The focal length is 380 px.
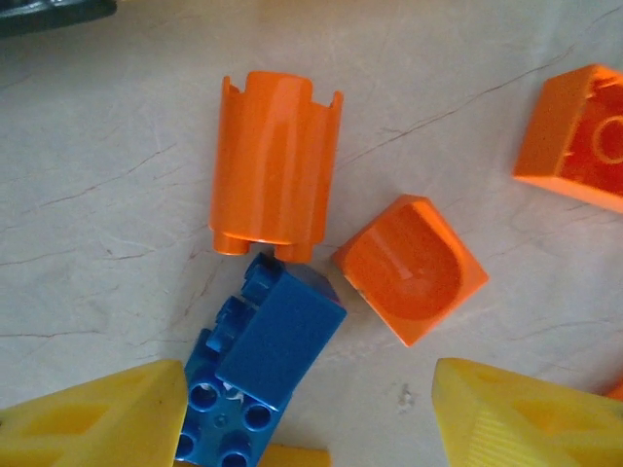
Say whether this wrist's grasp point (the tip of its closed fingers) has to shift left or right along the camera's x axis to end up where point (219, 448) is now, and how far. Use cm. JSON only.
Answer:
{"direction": "left", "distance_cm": 2.6}

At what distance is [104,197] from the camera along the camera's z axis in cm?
11.4

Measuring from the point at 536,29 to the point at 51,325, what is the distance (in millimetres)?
179

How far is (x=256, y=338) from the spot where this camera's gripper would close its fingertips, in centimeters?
1.6

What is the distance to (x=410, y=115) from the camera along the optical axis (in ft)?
0.392

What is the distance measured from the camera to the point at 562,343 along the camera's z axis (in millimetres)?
138

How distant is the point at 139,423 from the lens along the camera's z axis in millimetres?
69

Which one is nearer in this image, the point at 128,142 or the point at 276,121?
the point at 276,121

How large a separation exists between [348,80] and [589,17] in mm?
80

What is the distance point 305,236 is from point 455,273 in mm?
48

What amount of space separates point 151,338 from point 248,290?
0.155 feet

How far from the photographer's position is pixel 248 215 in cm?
9.0

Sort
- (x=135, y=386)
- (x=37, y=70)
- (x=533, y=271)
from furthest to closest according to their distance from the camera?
(x=533, y=271)
(x=37, y=70)
(x=135, y=386)

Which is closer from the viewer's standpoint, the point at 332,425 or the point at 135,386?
the point at 135,386

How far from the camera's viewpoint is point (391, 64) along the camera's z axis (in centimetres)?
11.7

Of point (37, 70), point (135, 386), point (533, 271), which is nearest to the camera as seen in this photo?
point (135, 386)

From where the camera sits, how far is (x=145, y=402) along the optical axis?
0.071 metres

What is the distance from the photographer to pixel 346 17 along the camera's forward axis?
11.3 cm

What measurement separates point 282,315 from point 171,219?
50 millimetres

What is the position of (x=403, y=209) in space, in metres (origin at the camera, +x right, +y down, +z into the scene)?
(0.029, -0.007, 0.112)

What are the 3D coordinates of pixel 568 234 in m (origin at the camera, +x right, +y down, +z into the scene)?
(0.091, 0.000, 0.131)

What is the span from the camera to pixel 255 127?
8.8 centimetres

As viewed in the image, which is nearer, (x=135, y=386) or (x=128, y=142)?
(x=135, y=386)

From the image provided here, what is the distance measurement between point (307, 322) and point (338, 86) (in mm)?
71

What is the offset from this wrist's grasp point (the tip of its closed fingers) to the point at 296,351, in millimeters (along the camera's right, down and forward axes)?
(-3, -6, 1)

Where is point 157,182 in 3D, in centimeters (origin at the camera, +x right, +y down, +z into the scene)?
(-4.5, -1.6, 11.5)

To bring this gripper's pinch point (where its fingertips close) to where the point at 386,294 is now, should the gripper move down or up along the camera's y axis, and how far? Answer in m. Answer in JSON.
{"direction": "up", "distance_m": 0.018}
